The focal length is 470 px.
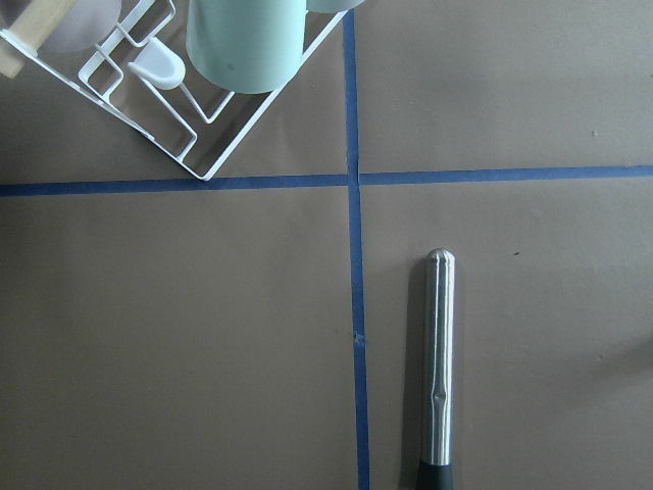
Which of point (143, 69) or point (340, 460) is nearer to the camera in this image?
point (143, 69)

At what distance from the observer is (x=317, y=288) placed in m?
0.40

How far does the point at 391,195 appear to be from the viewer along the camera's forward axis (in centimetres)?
39.7

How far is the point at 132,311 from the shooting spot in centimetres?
39.1

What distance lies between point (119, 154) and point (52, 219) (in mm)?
77

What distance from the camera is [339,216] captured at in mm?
396

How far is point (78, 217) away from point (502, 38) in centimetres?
38.3

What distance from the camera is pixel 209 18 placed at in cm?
26.2

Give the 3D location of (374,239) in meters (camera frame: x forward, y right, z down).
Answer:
(0.397, 0.040, -0.007)

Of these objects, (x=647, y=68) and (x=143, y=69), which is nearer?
(x=143, y=69)

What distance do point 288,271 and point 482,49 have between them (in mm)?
247

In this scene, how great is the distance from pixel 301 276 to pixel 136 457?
20.3 centimetres

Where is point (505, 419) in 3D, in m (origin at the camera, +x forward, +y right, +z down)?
(0.402, 0.151, 0.145)

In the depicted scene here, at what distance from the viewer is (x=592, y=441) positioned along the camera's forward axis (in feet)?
1.33

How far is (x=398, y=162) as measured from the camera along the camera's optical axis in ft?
1.30

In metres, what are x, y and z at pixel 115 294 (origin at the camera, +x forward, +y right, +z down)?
(0.390, -0.174, 0.038)

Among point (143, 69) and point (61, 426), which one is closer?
point (143, 69)

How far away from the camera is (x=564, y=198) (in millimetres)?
402

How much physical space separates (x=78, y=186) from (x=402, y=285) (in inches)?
11.01

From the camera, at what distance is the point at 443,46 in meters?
0.40

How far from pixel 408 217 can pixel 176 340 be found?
218 millimetres
